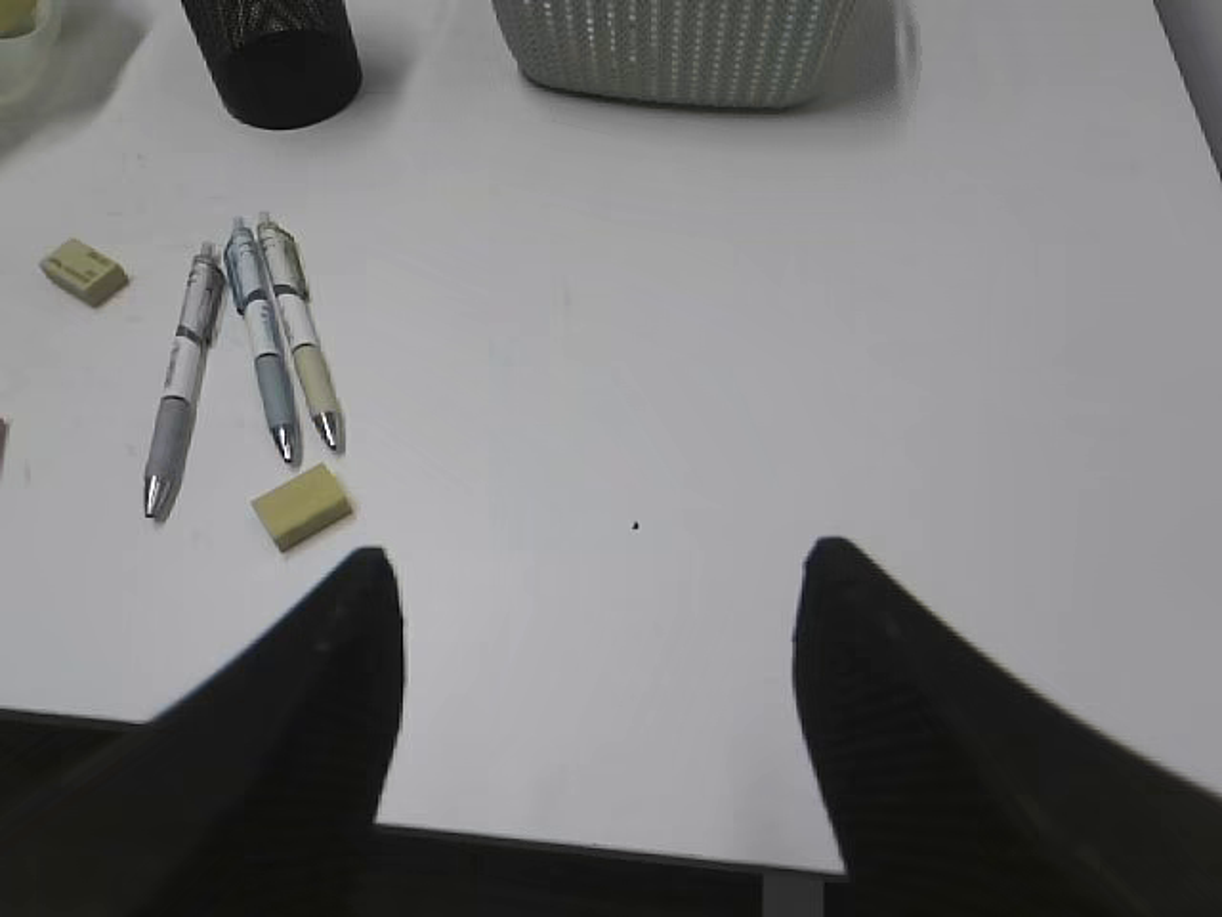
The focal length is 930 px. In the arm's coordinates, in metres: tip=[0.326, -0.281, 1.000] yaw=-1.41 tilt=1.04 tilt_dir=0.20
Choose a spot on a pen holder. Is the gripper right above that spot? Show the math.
Pen holder: at (277, 58)
Spot straight below the gripper: (640, 893)
Offset right in the image ≈ -0.158 m
Offset up in the image ≈ 0.354 m
Image right, in the arm's axes = (cos(yaw), sin(yaw)) = (cos(-1.41), sin(-1.41)) = (0.160, -0.987)
Image up, in the arm's axes = (-sin(yaw), cos(yaw)) = (0.987, 0.160)
Move = offset right · image right + offset up · image up = -0.158 · (0.160, -0.987) + 0.354 · (0.987, 0.160) = (0.324, 0.213) m
Target = tip + move = (0.326, -0.281) + (0.324, 0.213) = (0.650, -0.068) m
Length of the move = √(0.324² + 0.213²) = 0.388 m
Lined up (within 0.02 m)? 0.388 ≥ 0.02, so no
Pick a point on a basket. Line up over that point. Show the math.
Basket: at (669, 46)
Spot straight below the gripper: (640, 893)
Offset right in the image ≈ 0.027 m
Offset up in the image ≈ 0.356 m
Image right, in the arm's axes = (cos(yaw), sin(yaw)) = (cos(-1.41), sin(-1.41)) = (0.160, -0.987)
Image up, in the arm's axes = (-sin(yaw), cos(yaw)) = (0.987, 0.160)
Move = offset right · image right + offset up · image up = 0.027 · (0.160, -0.987) + 0.356 · (0.987, 0.160) = (0.356, 0.030) m
Target = tip + move = (0.326, -0.281) + (0.356, 0.030) = (0.682, -0.251) m
Length of the move = √(0.356² + 0.030²) = 0.357 m
Lined up to begin with (within 0.02 m)? 0.357 ≥ 0.02, so no
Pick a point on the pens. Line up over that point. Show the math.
Pens: at (264, 348)
Spot straight below the gripper: (640, 893)
Offset right in the image ≈ -0.148 m
Offset up in the image ≈ 0.204 m
Image right, in the arm's axes = (cos(yaw), sin(yaw)) = (cos(-1.41), sin(-1.41)) = (0.160, -0.987)
Image up, in the arm's axes = (-sin(yaw), cos(yaw)) = (0.987, 0.160)
Move = offset right · image right + offset up · image up = -0.148 · (0.160, -0.987) + 0.204 · (0.987, 0.160) = (0.178, 0.179) m
Target = tip + move = (0.326, -0.281) + (0.178, 0.179) = (0.504, -0.102) m
Length of the move = √(0.178² + 0.179²) = 0.252 m
Lined up to begin with (within 0.02 m)? 0.252 ≥ 0.02, so no
